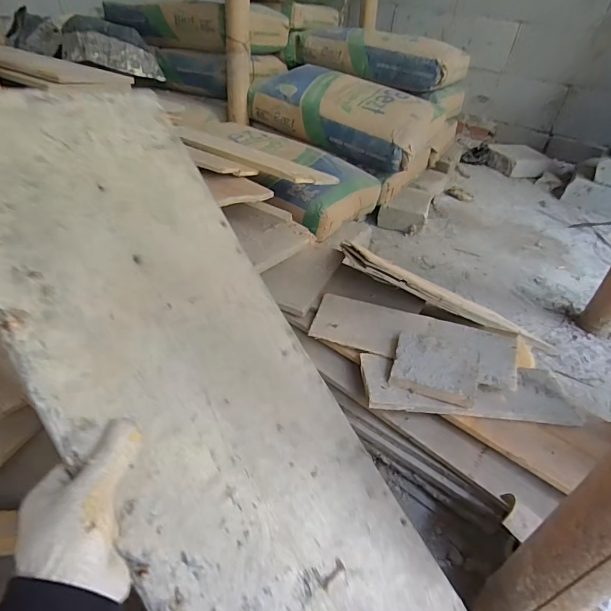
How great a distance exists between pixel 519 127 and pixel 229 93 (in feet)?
4.692

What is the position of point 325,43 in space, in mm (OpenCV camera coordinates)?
(72, -934, 1459)

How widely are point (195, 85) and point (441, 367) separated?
127.3 centimetres

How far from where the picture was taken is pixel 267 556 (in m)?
0.341

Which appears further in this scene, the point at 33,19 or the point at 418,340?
the point at 33,19

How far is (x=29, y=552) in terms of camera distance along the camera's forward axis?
24.3cm

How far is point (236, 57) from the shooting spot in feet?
3.999

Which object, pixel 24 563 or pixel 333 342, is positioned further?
pixel 333 342

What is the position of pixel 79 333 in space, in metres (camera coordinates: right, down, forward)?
(-0.185, 0.023, 0.332)

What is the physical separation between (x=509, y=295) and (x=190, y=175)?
3.110 ft

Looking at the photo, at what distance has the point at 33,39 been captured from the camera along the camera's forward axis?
147.7 centimetres

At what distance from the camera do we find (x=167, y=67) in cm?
137.5

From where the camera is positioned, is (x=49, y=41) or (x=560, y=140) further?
(x=560, y=140)

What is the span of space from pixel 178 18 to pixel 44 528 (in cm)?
143.2

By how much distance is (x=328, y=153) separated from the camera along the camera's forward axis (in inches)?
46.64

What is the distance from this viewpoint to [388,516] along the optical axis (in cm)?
42.3

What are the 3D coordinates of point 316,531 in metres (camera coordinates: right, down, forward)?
(0.010, 0.209, 0.374)

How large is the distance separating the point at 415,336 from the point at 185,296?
1.372ft

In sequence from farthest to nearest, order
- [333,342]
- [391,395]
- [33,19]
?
1. [33,19]
2. [333,342]
3. [391,395]

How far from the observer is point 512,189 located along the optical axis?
5.394 ft

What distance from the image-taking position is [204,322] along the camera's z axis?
39.5 centimetres

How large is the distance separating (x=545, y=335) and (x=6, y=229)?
106.0 centimetres

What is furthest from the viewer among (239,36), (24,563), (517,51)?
(517,51)
